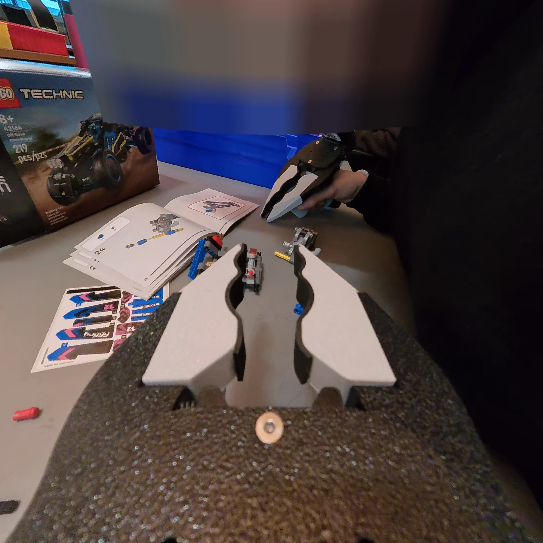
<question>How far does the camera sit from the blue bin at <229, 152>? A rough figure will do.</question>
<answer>The distance from the camera to the blue bin at <229, 152> is 45 cm.</answer>
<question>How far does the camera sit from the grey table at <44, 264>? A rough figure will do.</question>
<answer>The distance from the camera to the grey table at <44, 264> is 22 cm.</answer>
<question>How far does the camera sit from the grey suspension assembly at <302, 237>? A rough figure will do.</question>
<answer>The distance from the camera to the grey suspension assembly at <302, 237> is 29 cm.</answer>
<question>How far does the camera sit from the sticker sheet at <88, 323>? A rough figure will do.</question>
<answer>The distance from the camera to the sticker sheet at <88, 323> is 19 cm.</answer>
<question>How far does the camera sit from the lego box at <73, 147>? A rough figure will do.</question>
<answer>The distance from the camera to the lego box at <73, 147> is 25 cm.</answer>
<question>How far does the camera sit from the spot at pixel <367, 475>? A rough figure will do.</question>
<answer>The distance from the camera to the spot at pixel <367, 475> is 4 cm.</answer>
